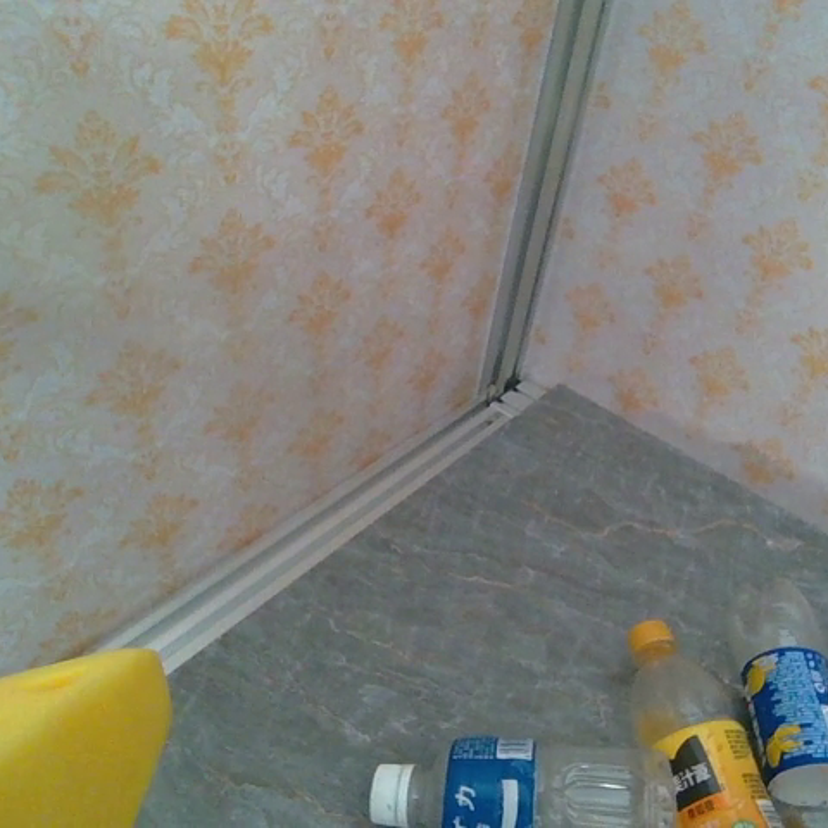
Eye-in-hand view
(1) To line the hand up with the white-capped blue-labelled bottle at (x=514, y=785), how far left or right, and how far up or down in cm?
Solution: right: 1.0 centimetres and down: 25.0 centimetres
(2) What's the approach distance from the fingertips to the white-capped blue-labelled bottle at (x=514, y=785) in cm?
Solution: 16.0 centimetres
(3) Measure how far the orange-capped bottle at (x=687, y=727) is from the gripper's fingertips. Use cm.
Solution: 35.4 centimetres
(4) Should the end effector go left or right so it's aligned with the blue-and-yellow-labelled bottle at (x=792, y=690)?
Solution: right
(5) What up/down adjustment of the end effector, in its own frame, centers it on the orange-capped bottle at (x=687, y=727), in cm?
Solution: down: 26.4 centimetres
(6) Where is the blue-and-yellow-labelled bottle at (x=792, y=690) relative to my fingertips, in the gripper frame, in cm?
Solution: right: 18.8 centimetres, down: 27.2 centimetres and forward: 24.3 centimetres
